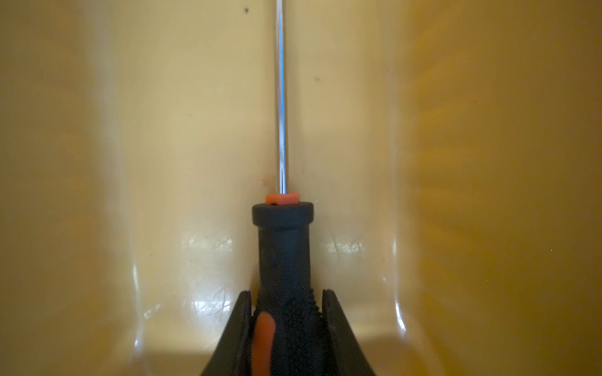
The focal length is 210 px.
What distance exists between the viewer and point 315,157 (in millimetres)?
105

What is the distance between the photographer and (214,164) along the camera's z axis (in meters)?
0.101

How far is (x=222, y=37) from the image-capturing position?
0.098 m

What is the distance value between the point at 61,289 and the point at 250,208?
7.4 cm

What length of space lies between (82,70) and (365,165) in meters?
0.131

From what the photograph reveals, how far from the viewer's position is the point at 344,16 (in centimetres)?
10.1

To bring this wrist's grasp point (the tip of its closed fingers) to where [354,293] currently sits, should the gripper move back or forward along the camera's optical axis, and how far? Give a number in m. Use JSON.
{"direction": "forward", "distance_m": 0.018}

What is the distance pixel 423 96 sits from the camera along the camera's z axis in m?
0.091

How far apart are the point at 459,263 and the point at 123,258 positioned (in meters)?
0.143

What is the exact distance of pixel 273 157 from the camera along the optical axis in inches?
4.08

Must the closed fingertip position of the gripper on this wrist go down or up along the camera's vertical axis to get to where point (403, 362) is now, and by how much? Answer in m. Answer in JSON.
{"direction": "down", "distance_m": 0.034}

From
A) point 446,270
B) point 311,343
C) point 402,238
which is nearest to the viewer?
point 311,343

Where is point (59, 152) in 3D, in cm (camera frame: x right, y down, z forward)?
(-8.9, -1.1, 8.0)

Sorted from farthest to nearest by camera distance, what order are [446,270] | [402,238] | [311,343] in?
[402,238]
[446,270]
[311,343]

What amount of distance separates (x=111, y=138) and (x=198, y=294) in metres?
0.079

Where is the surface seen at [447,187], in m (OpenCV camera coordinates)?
(0.060, 0.002, 0.084)

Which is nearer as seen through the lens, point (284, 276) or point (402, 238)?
point (284, 276)

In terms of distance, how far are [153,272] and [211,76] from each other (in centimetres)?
9.1

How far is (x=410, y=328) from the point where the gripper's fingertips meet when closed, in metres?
0.064

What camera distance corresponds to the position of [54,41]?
8.0cm

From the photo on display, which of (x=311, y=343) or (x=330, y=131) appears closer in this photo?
(x=311, y=343)

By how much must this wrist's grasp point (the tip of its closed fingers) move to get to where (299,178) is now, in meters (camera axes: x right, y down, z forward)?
(0.003, -0.052, 0.011)

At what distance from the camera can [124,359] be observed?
0.096 m

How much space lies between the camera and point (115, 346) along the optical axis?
0.094 meters

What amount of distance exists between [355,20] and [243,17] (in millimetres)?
53

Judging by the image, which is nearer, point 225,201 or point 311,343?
point 311,343

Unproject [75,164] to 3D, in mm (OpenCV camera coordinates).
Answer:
(-88, -7, 84)
